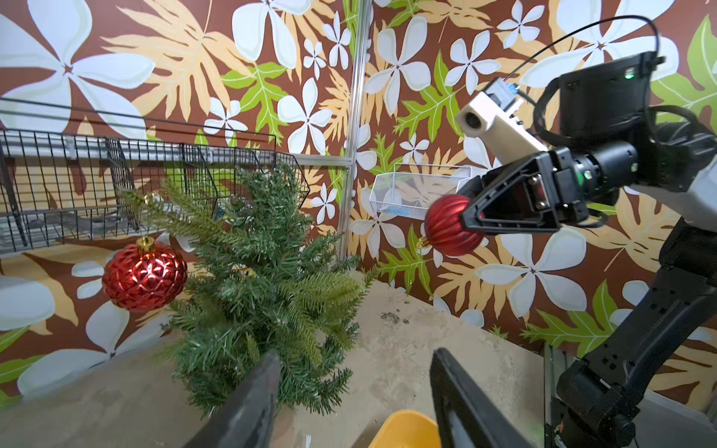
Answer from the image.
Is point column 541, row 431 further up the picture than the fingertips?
No

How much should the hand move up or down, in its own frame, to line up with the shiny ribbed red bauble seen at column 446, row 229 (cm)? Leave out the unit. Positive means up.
-2.2

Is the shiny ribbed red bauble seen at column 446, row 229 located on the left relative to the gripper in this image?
No

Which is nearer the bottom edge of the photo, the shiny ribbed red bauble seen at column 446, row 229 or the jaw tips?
The jaw tips

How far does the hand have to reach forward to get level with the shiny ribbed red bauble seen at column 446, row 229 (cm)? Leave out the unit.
14.1

